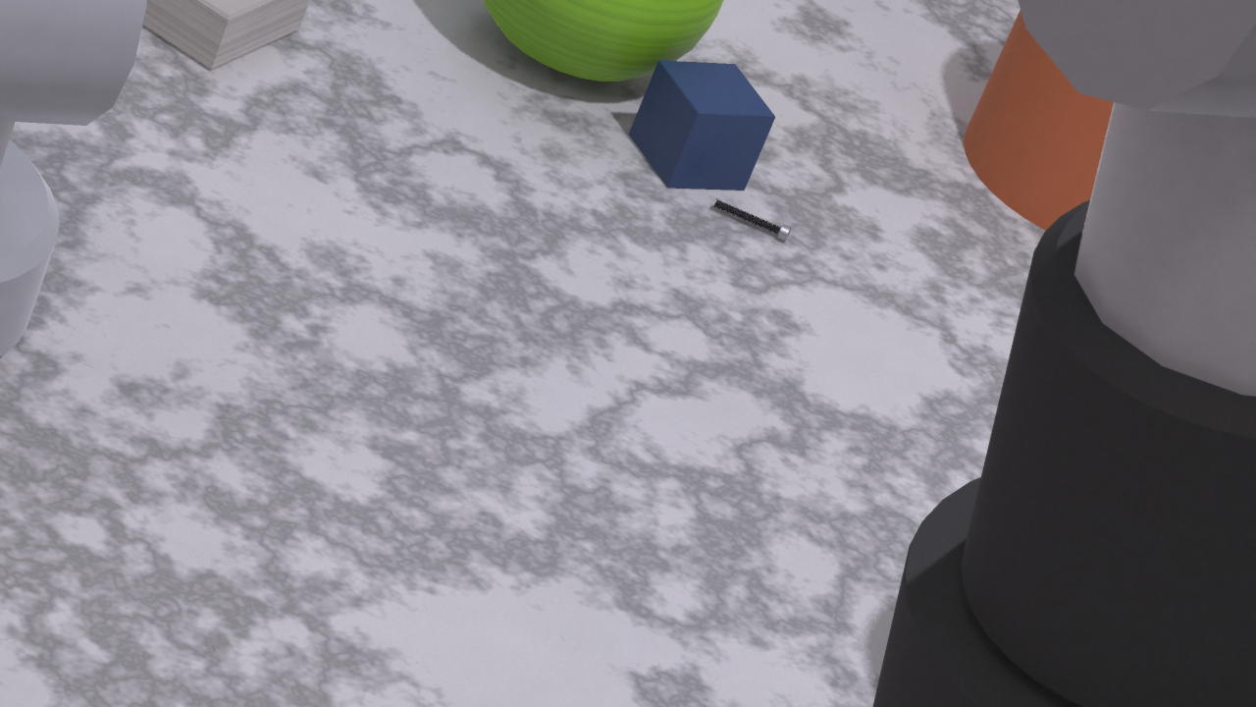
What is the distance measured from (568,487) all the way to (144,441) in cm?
11.7

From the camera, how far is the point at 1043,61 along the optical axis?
57.92 inches

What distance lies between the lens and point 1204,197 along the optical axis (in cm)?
66.9

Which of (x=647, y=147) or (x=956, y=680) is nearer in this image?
(x=956, y=680)

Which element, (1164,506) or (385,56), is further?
(385,56)

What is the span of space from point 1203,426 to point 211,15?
740 millimetres

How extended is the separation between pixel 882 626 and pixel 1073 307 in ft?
1.933

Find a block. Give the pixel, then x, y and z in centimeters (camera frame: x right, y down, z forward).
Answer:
(702, 126), at (2.1, -6.6, 141.7)

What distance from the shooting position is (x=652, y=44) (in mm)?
1433

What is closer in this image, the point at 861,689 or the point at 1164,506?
the point at 1164,506

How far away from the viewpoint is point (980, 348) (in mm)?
1413

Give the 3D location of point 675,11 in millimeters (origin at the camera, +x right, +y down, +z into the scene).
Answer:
(14, -100, 1429)

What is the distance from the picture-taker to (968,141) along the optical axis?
1.508 meters

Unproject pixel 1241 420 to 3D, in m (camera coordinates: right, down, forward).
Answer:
(0.085, 0.009, 0.679)

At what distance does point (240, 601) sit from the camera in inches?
46.86

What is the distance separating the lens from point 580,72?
1.443 metres

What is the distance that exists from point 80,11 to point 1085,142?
0.394m

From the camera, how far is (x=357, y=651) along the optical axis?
1.190 meters
